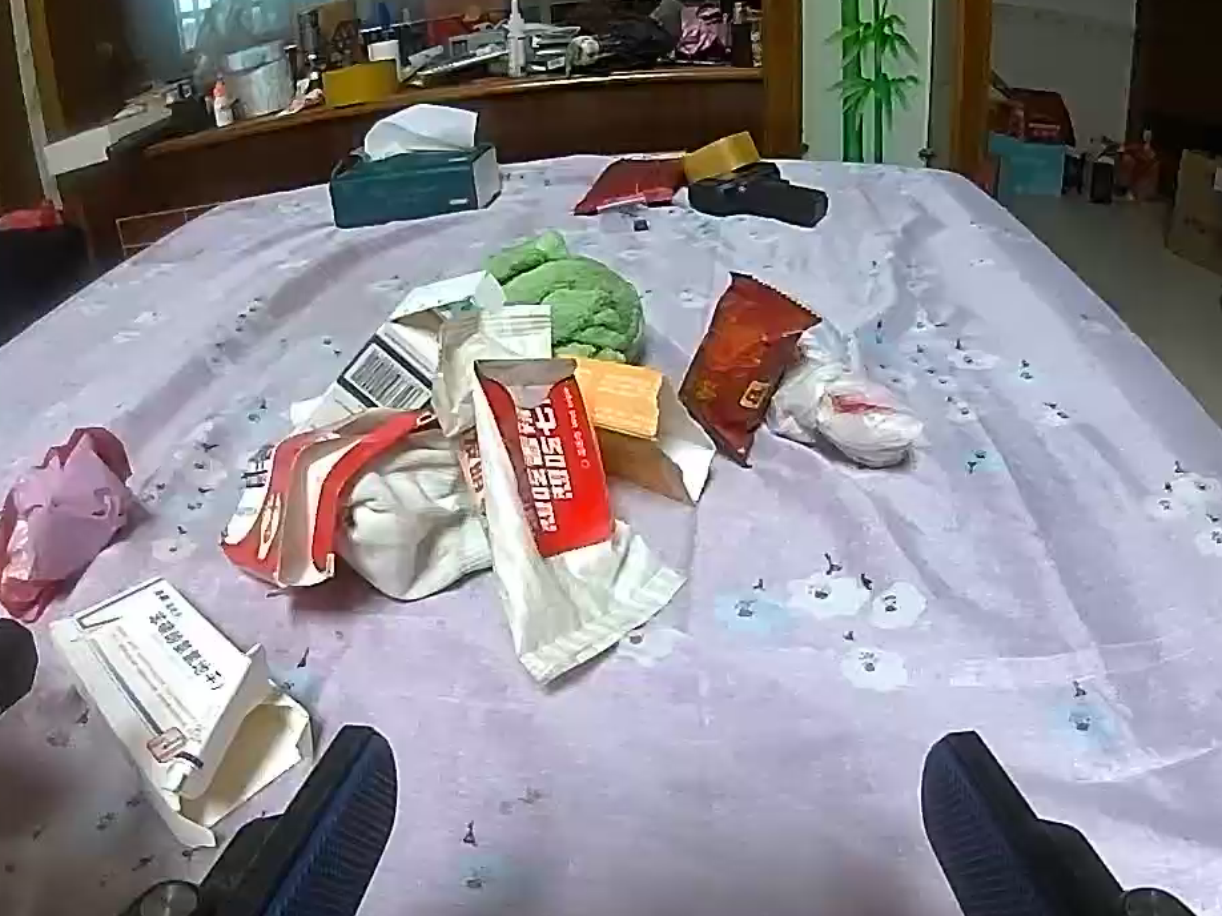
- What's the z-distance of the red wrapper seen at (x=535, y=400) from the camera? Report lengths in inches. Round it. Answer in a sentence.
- The red wrapper seen at (x=535, y=400) appears at a camera distance of 10 inches.
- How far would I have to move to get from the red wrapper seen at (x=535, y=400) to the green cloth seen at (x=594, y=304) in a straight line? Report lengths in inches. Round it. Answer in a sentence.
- distance from the red wrapper seen at (x=535, y=400) to the green cloth seen at (x=594, y=304) is roughly 5 inches
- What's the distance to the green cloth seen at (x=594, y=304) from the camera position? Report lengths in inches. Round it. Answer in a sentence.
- The camera is separated from the green cloth seen at (x=594, y=304) by 14 inches.
